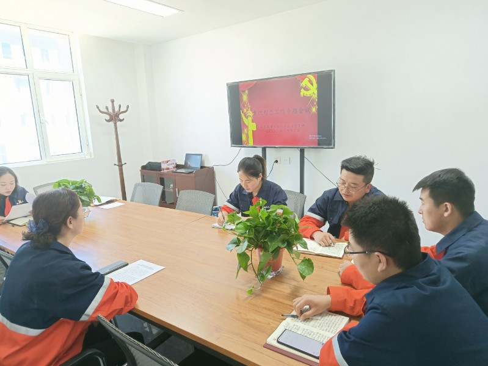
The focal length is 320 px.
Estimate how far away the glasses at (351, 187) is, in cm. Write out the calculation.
Edges: (337, 182), (364, 186)
Actual size ≈ 16.0 cm
Apparent size = √((364 − 337)² + (186 − 182)²) = 27 px
Distance = focal length × actual size ÷ apparent size = 320 × 16.0 ÷ 27 = 189.6 cm
